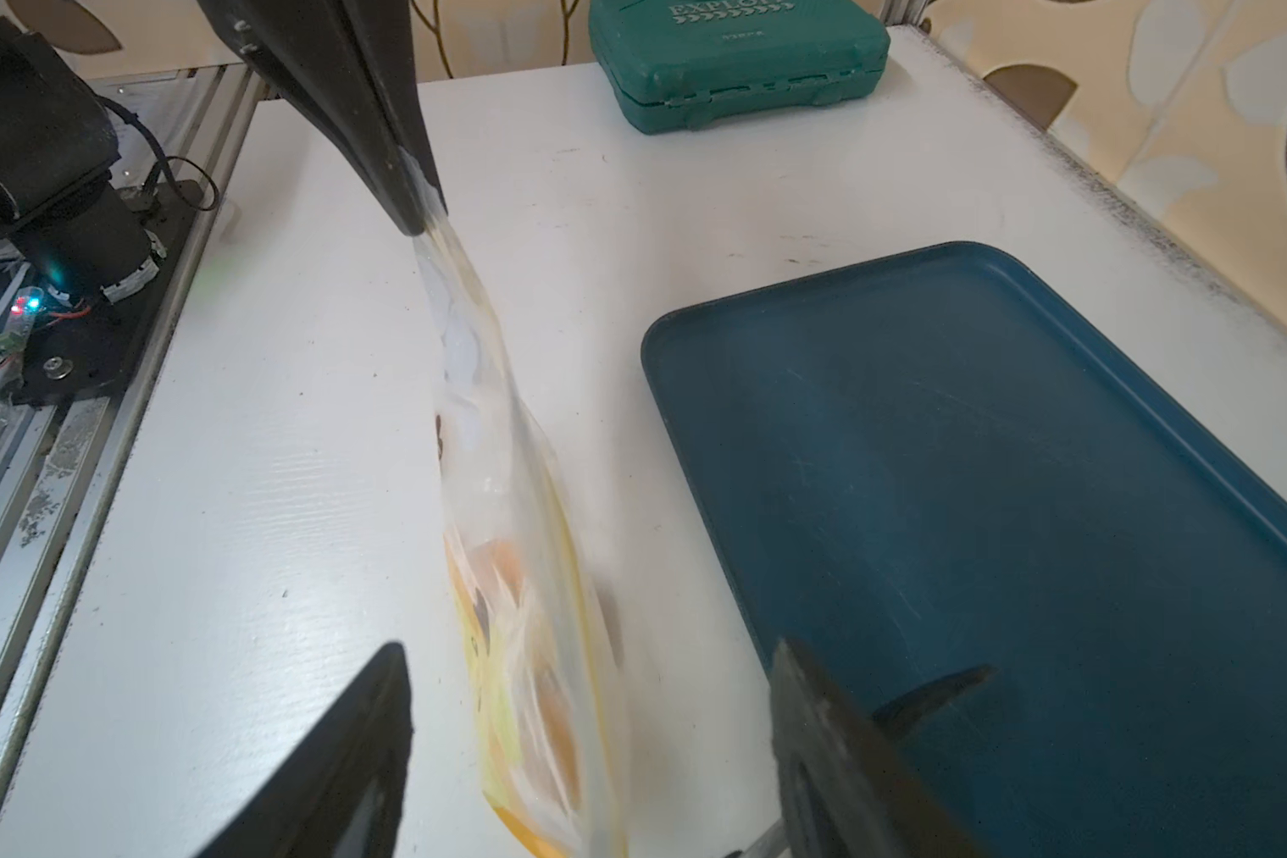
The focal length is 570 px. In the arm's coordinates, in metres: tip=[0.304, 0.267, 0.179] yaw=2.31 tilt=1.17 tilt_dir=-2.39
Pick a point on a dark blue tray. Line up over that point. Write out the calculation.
Dark blue tray: at (966, 498)
Spot straight below the gripper: (586, 788)
Offset right in the image ≈ 0.188 m
Offset up in the image ≈ 0.113 m
Image right, in the arm's axes = (cos(yaw), sin(yaw)) = (cos(2.31), sin(2.31)) = (-0.674, 0.739)
Image up, in the arm's axes = (-sin(yaw), cos(yaw)) = (-0.739, -0.674)
Move = offset right · image right + offset up · image up = 0.188 · (-0.674, 0.739) + 0.113 · (-0.739, -0.674) = (-0.210, 0.063) m
Target = tip + move = (0.304, 0.267) + (-0.210, 0.063) = (0.094, 0.330) m
Length of the move = √((-0.210)² + 0.063²) = 0.219 m
Lined up to begin with (within 0.02 m)? 0.219 ≥ 0.02, so no
